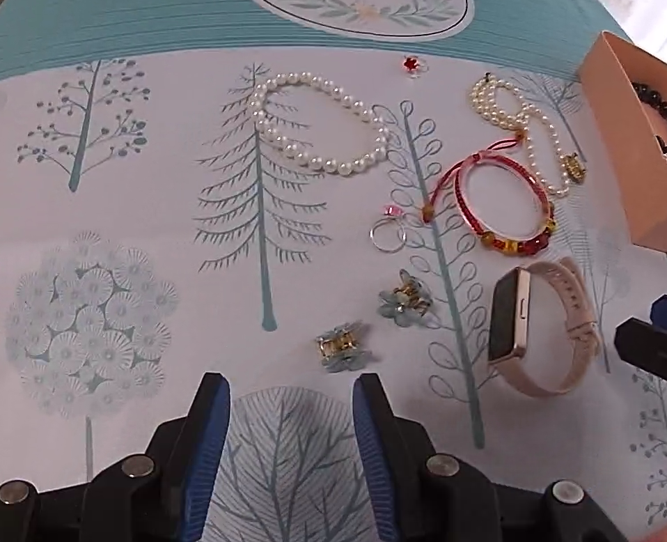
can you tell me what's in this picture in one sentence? a robot gripper hovers over a tree-patterned tablecloth with pearl jewelry, a red beaded bracelet, rings, flower-shaped clips and a pink-banded smartwatch laid out on it.
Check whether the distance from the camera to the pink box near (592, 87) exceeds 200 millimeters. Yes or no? Yes.
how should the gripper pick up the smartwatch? grip it gently by the band and avoid pressing on the screen.
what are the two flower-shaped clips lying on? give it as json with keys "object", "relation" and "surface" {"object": "two flower-shaped clips", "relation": "on", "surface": "tablecloth with tree prints"}
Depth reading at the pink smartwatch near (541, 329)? Approx. 193 millimeters.
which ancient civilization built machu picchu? the inca
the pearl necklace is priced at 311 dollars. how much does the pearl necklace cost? 311 dollars
